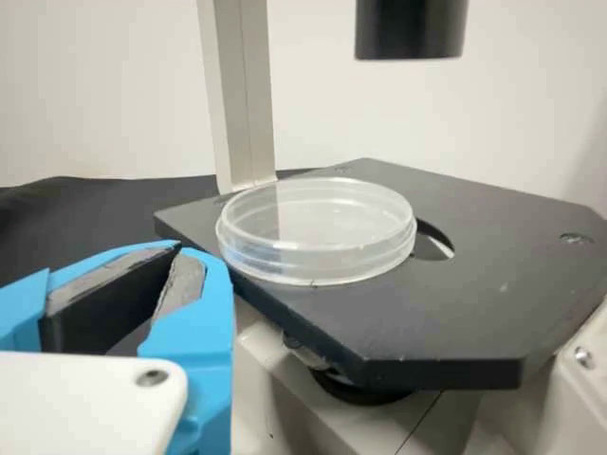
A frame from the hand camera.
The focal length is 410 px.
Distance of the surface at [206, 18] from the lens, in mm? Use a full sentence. The surface at [206, 18] has a depth from the camera of 272 mm.
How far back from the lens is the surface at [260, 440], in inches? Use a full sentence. In camera coordinates, the surface at [260, 440] has a depth of 11.4 in.
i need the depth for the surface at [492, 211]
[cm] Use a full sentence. From the lens, the surface at [492, 211] is about 23.2 cm away.
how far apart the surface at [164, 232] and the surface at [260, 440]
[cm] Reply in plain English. Straight-line distance, the surface at [164, 232] to the surface at [260, 440]: 16.4 cm.
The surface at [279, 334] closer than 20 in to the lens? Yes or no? yes
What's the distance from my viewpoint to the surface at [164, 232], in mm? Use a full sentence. The z-distance from the camera to the surface at [164, 232] is 231 mm.
